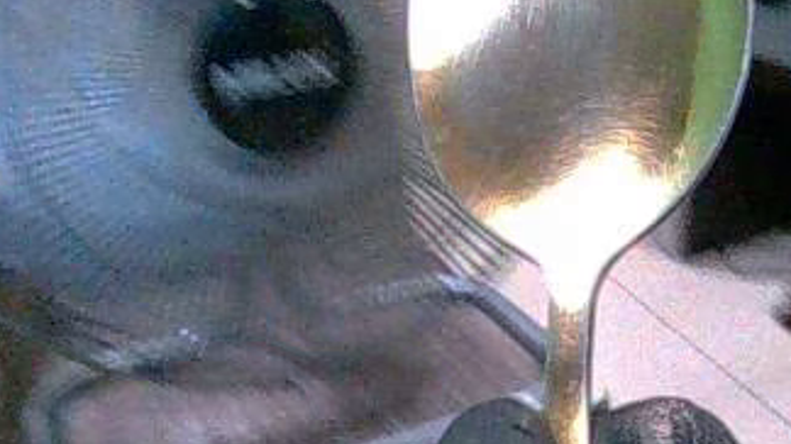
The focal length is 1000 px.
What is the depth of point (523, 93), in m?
0.12
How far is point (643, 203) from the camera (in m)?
0.11
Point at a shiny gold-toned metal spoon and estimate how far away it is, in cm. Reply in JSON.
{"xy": [572, 18], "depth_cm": 11.4}
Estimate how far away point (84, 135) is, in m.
0.54
